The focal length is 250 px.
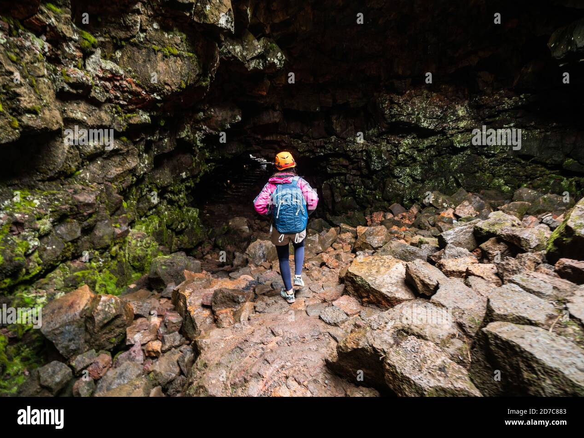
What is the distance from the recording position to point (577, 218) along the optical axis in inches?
105

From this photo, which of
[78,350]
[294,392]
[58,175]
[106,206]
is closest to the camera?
[294,392]

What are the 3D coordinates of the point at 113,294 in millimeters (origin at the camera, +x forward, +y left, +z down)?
(4614, 3335, 1409)

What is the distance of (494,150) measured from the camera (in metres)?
9.30

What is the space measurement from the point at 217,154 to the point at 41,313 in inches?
294

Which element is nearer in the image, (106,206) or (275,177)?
(275,177)

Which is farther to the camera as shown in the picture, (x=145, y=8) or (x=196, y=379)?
(x=145, y=8)

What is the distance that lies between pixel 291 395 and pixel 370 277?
1.90m

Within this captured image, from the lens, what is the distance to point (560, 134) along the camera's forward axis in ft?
28.0

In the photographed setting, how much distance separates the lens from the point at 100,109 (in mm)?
4734

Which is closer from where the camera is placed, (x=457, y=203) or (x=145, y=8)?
(x=145, y=8)

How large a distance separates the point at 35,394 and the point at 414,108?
12103 millimetres

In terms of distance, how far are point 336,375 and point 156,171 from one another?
7006 millimetres

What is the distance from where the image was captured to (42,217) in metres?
3.76

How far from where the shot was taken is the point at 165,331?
3696 mm

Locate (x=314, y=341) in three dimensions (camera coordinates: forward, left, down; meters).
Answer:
(2.88, -0.26, 1.43)

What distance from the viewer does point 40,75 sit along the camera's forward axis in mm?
3519

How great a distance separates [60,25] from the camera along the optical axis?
3.76 m

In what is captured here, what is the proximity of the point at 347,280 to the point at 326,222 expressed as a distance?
7195 mm

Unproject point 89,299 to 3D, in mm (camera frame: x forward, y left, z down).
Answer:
(3428, 2802, 1110)

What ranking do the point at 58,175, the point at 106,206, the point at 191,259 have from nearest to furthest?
1. the point at 58,175
2. the point at 106,206
3. the point at 191,259

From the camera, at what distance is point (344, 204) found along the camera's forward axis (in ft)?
37.3

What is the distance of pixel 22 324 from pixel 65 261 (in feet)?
3.60
